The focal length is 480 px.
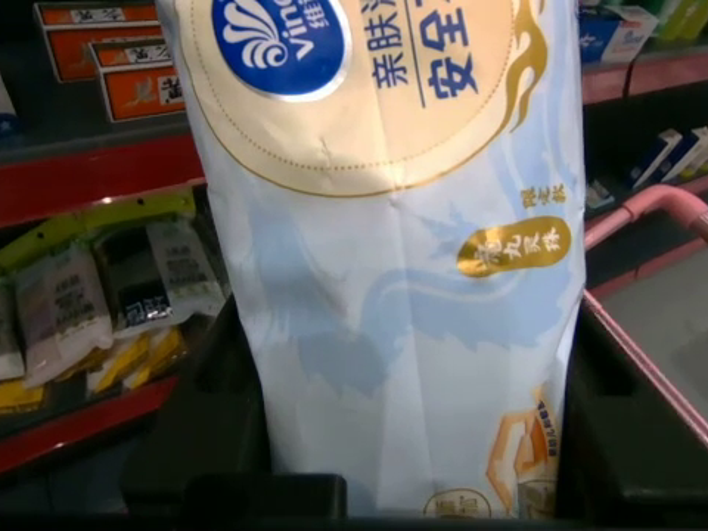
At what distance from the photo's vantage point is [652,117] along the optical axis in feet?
3.44

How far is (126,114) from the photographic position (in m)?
0.35

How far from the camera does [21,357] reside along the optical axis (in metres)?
0.61

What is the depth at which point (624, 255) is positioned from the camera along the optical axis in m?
1.40

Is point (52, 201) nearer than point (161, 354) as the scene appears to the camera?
Yes

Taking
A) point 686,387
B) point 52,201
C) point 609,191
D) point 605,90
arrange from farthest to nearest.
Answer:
point 686,387, point 609,191, point 605,90, point 52,201

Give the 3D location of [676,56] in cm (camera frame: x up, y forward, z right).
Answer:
(28.0, 64.3, 43.1)

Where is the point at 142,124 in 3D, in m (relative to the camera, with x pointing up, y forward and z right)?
(0.104, 0.353, -0.157)

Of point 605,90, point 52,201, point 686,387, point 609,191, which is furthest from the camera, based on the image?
point 686,387

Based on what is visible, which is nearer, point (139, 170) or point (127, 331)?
point (139, 170)

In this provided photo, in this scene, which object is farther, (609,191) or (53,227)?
(609,191)

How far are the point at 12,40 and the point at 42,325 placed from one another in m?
0.38

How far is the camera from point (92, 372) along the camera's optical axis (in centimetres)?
63.2

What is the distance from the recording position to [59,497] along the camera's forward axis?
0.88 metres

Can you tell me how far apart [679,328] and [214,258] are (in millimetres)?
1481

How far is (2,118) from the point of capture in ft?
1.04

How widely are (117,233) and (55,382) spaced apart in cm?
21.0

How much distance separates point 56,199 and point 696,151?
120.4 cm

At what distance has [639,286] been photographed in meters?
1.57

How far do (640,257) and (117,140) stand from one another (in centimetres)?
147.4

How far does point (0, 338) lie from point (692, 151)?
1300mm

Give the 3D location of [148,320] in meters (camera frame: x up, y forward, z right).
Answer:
(-0.071, 0.613, -0.266)

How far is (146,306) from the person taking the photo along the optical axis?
2.028ft
